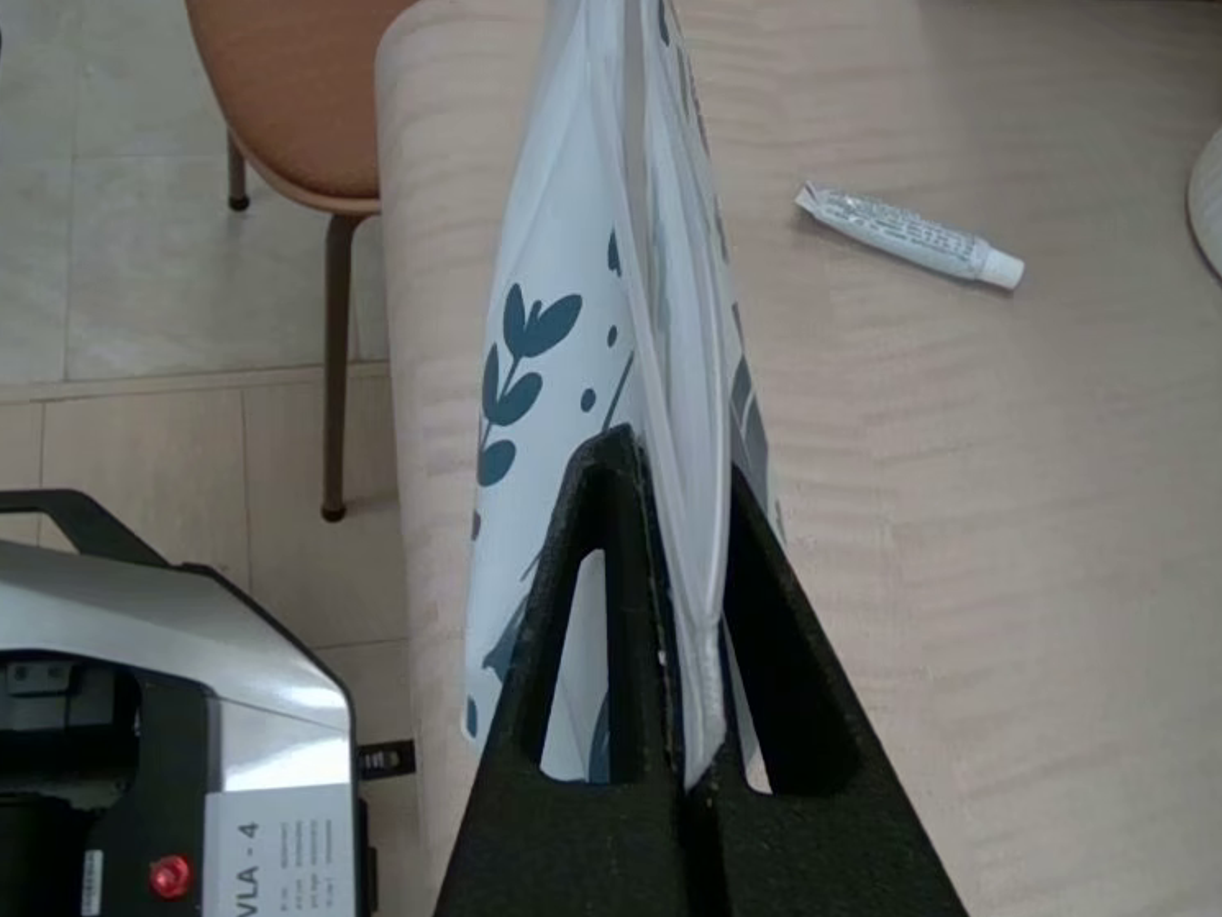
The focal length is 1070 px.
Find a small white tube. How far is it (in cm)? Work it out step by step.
Location: (893, 230)
Endpoints: (797, 194), (1020, 278)
Apparent span = sqrt((1020 - 797)^2 + (278 - 194)^2) = 238 px
Physical span ≈ 7.4 cm
Distance from the camera = focal length * physical span / apparent span = 1070 * 7.4 / 238 = 33.3 cm
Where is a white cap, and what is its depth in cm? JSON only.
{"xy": [1003, 268], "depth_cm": 33.0}
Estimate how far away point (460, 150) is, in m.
0.337
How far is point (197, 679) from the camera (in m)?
0.766
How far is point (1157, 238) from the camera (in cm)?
35.4
